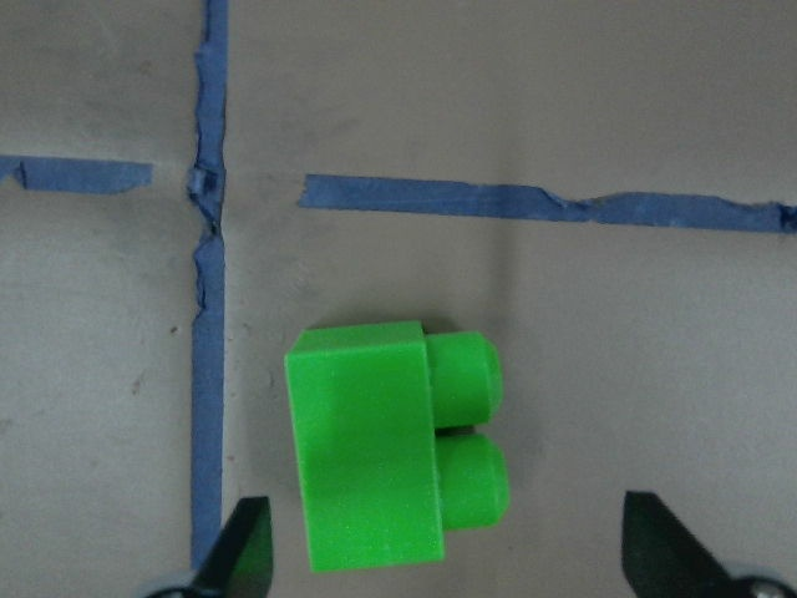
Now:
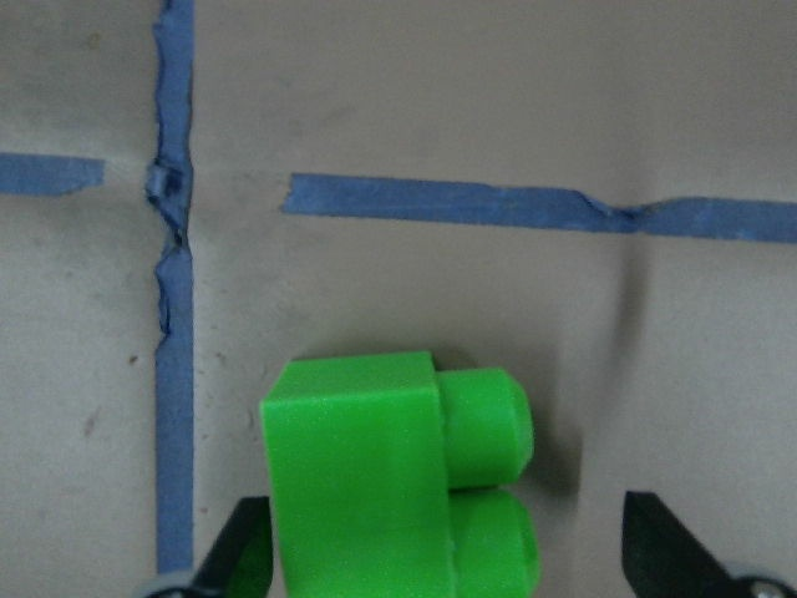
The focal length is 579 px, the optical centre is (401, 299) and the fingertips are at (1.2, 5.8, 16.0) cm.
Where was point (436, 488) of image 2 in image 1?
[424, 427]
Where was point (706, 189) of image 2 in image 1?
[645, 186]
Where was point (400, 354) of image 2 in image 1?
[395, 322]
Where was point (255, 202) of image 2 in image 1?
[277, 198]
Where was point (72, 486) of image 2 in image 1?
[120, 438]
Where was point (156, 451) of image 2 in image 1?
[192, 407]
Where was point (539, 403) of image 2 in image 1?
[510, 363]
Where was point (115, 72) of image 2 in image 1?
[162, 93]
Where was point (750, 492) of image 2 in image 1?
[686, 437]
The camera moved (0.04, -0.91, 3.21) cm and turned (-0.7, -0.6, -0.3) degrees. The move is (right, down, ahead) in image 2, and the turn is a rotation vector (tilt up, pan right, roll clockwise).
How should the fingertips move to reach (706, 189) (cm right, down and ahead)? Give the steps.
In image 1: (645, 186)
Lens distortion: small
Without the rotation = (645, 186) rotated by (0.7, 0.6, 0.3) degrees = (653, 179)
Parallax in x = 653 - 706 = -53 px
Pixels from centre = 653 - 401 = 252 px
Depth = (focal length * move right - pixels from centre * move ahead) / parallax = (579 * 0.04 - 252 * 3.21) / (-53) = (23.16 - 808.92) / (-53) = -785.76 / (-53) = 14.8 cm
Right of the camera = (x - centre x) * depth / focal length = (706 - 401) * 14.8 / 579 = 7.8 cm
Down from the camera = (y - centre y) * depth / focal length = (189 - 299) * 14.8 / 579 = -2.8 cm
Offset = (right, down, depth) - fingertips = (7.8, -2.8, 14.8) - (1.2, 5.8, 16.0) = (6.6, -8.6, -1.2) cm
Is that point where the fingertips would close? no
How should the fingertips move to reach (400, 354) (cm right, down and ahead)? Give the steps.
In image 1: (395, 322)
Lens distortion: small
Without the rotation = (395, 322) rotated by (0.7, 0.6, 0.3) degrees = (401, 315)
Parallax in y = 315 - 354 = -39 px
Pixels from centre = 315 - 299 = 16 px
Depth = (focal length * move down - pixels from centre * move ahead) / parallax = (579 * (-0.91) - 16 * 3.21) / (-39) = (-526.89 - 51.36) / (-39) = -578.25 / (-39) = 14.8 cm
Right of the camera = (x - centre x) * depth / focal length = (400 - 401) * 14.8 / 579 = 0.0 cm
Down from the camera = (y - centre y) * depth / focal length = (354 - 299) * 14.8 / 579 = 1.4 cm
Offset = (right, down, depth) - fingertips = (0.0, 1.4, 14.8) - (1.2, 5.8, 16.0) = (-1.2, -4.4, -1.2) cm
Is that point where the fingertips would close? no
